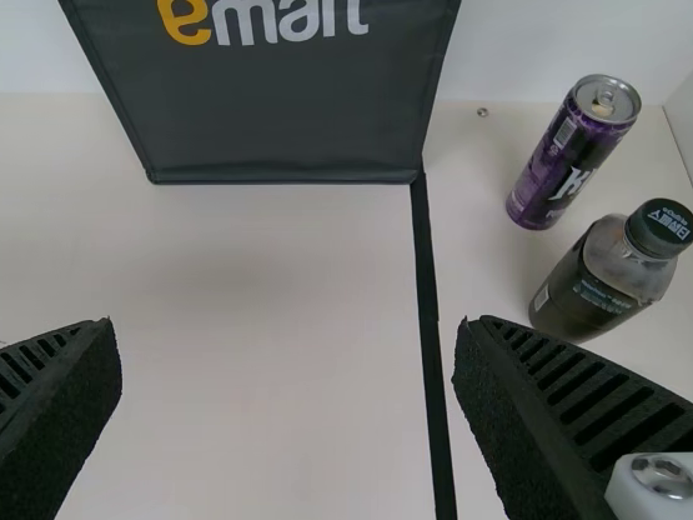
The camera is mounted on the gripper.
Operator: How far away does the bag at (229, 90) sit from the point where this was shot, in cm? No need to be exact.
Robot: Roughly 41 centimeters
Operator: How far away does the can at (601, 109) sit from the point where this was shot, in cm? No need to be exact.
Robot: Roughly 39 centimeters
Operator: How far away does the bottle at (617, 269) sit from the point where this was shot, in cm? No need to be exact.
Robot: Roughly 35 centimeters
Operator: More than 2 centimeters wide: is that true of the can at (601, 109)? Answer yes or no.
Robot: Yes
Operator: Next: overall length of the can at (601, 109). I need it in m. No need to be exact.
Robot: Roughly 0.16 meters
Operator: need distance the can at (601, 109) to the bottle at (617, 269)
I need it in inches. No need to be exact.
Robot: Roughly 5 inches
